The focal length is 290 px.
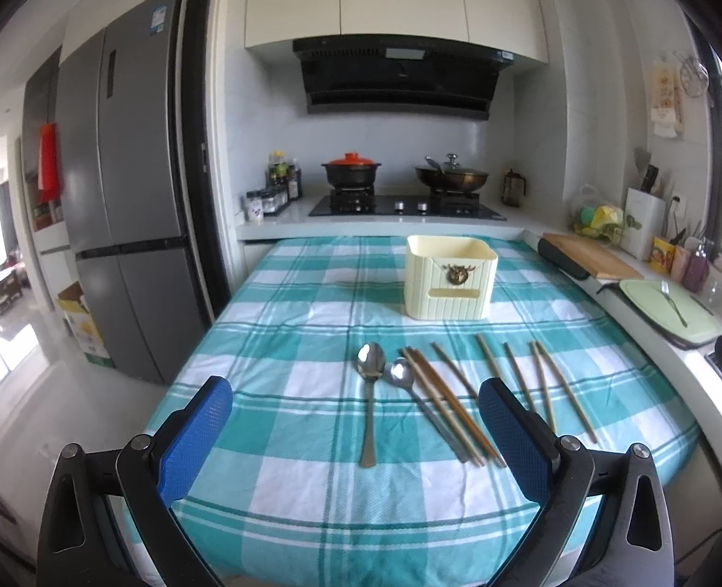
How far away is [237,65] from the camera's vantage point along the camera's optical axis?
779 mm

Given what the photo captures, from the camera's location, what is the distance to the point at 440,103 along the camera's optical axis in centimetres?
115.9

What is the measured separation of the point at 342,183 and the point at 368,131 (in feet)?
1.384

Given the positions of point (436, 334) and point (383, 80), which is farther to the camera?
point (383, 80)

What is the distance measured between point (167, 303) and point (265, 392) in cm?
93.9

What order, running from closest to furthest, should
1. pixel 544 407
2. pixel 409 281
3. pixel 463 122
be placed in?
pixel 544 407 → pixel 409 281 → pixel 463 122

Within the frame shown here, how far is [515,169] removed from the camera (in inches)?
51.53

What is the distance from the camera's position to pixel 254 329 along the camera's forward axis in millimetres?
516

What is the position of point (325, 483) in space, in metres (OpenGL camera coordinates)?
(-0.036, -0.198, -0.260)

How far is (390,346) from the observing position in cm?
47.4

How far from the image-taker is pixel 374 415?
34.7 centimetres

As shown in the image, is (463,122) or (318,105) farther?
(463,122)

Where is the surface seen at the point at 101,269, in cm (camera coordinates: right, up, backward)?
(-120.5, 11.3, -97.5)

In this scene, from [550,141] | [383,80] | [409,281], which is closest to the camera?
[409,281]

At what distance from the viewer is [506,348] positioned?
0.453 metres

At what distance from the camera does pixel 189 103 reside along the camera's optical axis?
675mm

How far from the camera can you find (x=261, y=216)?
100.1 cm

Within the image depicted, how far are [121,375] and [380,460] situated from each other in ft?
5.928

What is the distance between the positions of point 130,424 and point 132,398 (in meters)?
0.197

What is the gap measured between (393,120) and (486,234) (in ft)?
2.557

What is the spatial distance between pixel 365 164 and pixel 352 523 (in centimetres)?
112.8

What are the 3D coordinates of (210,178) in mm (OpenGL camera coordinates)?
(-479, 368, -803)

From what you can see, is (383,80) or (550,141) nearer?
(550,141)
